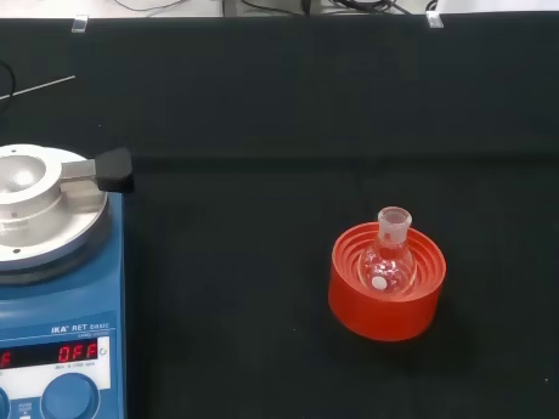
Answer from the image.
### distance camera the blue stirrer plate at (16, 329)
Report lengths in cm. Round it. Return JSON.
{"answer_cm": 56}

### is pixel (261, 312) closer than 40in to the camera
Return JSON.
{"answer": true}

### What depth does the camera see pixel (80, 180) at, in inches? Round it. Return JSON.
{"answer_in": 24}

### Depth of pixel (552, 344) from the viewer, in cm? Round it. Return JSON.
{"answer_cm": 64}

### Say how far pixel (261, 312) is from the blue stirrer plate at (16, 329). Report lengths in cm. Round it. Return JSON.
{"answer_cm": 20}

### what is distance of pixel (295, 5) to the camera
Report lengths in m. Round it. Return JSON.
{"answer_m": 2.33}

